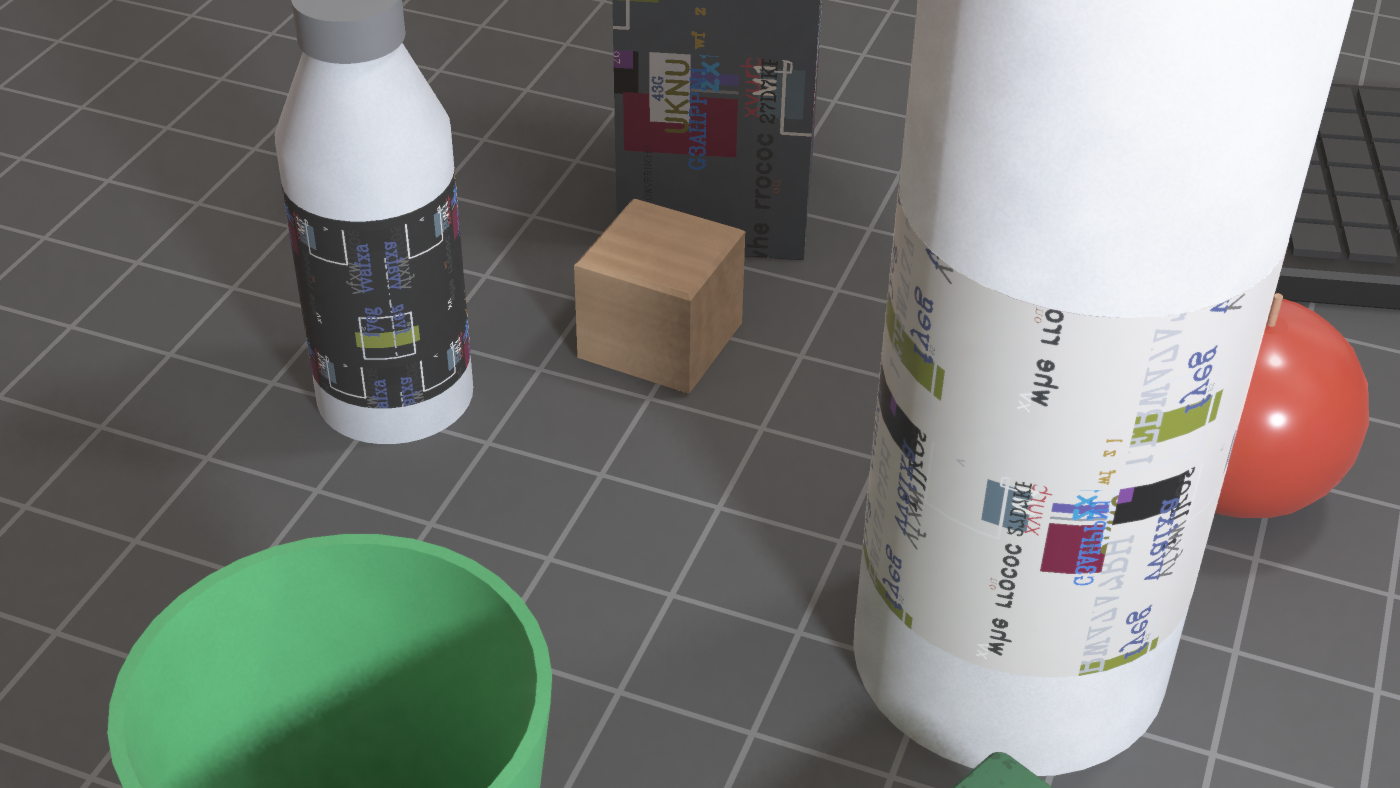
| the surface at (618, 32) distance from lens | 609 mm. |
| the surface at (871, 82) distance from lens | 756 mm. |
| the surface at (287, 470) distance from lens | 578 mm. |
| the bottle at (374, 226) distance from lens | 533 mm. |
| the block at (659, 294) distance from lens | 585 mm. |
